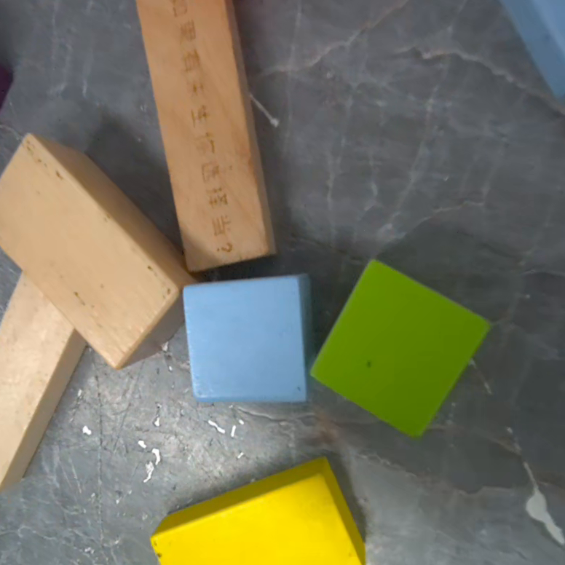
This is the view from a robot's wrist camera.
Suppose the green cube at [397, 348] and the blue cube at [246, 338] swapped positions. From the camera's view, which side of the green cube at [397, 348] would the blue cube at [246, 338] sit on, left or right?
right
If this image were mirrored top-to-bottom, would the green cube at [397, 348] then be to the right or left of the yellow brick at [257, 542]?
right
